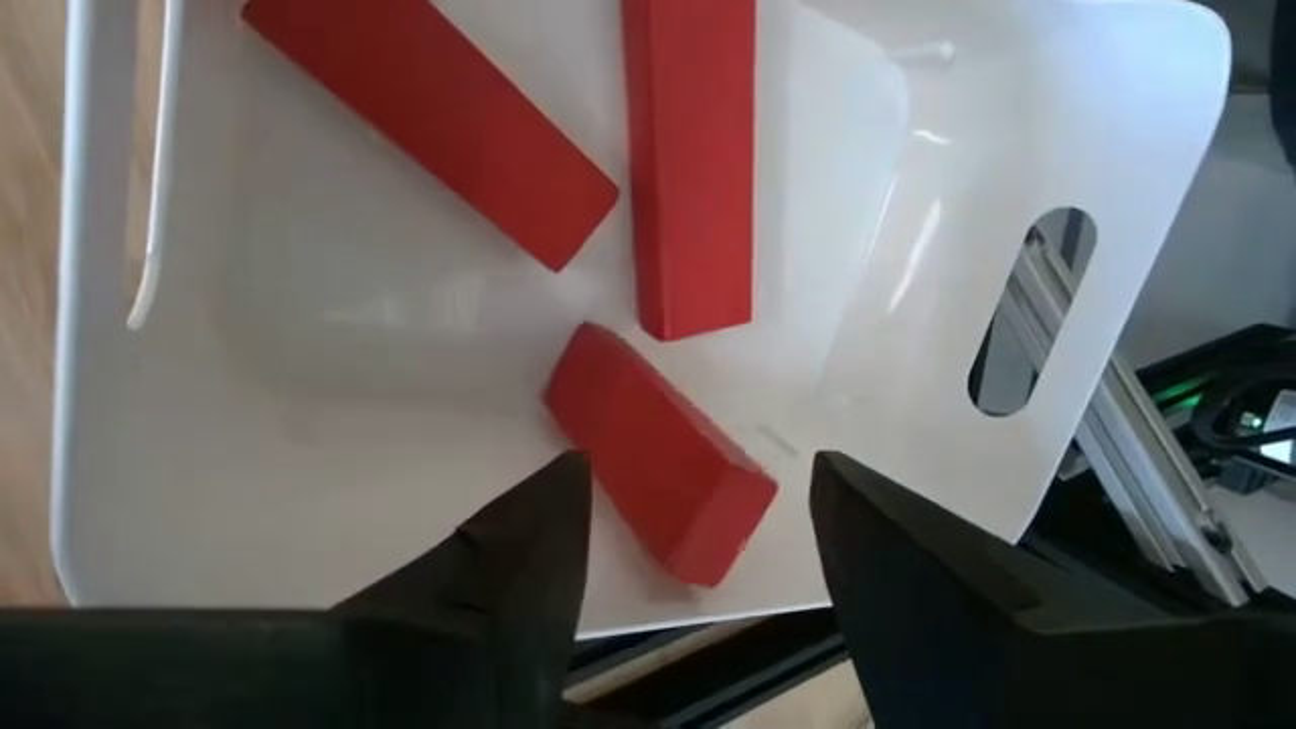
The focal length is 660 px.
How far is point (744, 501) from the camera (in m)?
0.142
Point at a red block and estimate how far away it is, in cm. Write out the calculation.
Location: (385, 51)
Opposite edges: (399, 144), (476, 50)
Size in the image = sqrt((476 - 399)^2 + (144 - 50)^2) = 122 px
Real size: about 2.5 cm
Depth = focal length * real size / size in the image = 660 * 2.5 / 122 = 13.5 cm
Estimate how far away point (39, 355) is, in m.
0.131
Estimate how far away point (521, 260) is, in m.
0.172
